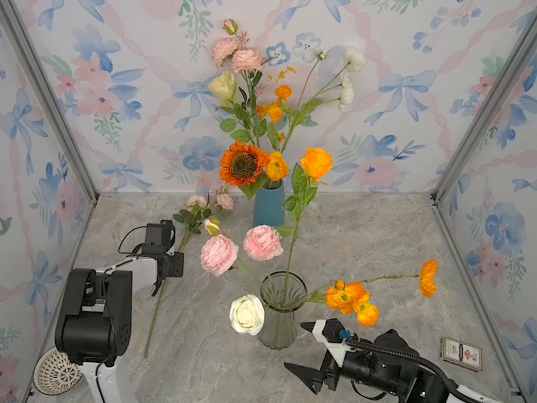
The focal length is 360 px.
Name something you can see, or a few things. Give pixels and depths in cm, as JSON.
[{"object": "cream rose stem", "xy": [223, 86], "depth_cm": 84.5}, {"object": "orange poppy flower stem", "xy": [278, 166], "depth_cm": 73.6}, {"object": "white ranunculus flower stem", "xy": [340, 91], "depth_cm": 85.4}, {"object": "tall pink bud stem", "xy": [230, 25], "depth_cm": 81.7}, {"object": "small card box", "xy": [469, 356], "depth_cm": 87.3}]
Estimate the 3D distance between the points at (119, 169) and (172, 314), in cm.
52.9
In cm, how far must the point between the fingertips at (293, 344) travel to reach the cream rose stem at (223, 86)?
59.8
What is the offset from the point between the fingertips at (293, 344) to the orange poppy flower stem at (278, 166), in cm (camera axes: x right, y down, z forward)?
-3.2, -36.3, -0.3
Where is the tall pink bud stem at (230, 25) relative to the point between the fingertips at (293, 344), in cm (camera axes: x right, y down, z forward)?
-13.2, -69.5, 7.8
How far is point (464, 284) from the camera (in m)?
1.041
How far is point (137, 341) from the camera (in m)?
0.915
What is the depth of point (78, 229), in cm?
119.5
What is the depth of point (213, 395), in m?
0.834
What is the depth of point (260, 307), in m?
0.511
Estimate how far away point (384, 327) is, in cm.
93.8
